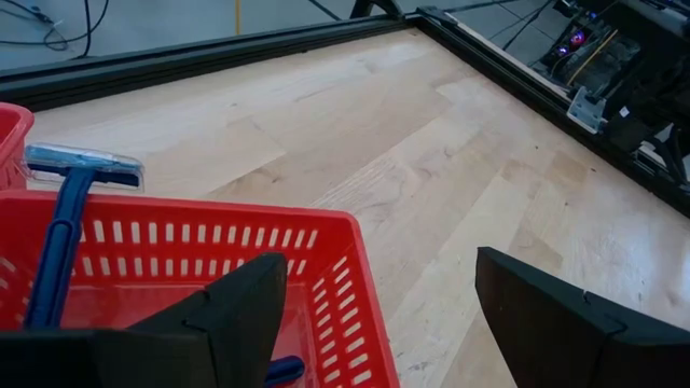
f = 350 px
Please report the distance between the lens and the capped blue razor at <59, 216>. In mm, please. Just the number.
131
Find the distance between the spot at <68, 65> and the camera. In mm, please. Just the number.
235
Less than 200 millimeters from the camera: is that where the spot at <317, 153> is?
No.
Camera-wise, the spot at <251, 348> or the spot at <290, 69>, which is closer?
spot at <251, 348>
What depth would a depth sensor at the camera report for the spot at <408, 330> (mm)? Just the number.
220
